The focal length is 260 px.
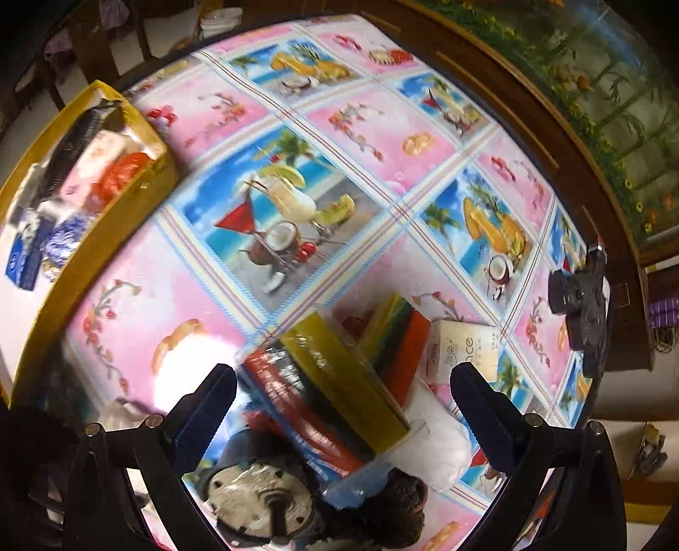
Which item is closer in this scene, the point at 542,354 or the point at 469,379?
the point at 469,379

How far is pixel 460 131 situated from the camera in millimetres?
266

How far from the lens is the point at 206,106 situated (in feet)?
0.62

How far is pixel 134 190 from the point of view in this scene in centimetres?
12.7

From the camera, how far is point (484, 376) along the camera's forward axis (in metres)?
0.20

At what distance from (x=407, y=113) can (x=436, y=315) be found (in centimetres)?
23.2

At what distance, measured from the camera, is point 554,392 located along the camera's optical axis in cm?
22.6

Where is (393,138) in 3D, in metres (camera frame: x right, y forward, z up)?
(0.050, 0.231, 0.155)

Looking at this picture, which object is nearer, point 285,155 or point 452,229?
point 285,155

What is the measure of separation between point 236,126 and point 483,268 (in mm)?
269

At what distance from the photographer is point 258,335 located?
165mm

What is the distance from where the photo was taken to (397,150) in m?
0.23

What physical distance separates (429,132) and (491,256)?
0.16 metres

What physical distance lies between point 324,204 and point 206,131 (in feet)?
0.45

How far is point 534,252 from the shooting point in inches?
9.99

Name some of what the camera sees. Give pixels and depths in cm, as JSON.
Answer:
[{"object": "motor", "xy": [259, 504], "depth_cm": 9.3}, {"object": "tissue pack", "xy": [462, 347], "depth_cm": 20.1}]

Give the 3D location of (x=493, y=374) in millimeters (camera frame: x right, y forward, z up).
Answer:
(139, 205, -78)

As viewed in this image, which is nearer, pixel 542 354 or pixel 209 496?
pixel 209 496
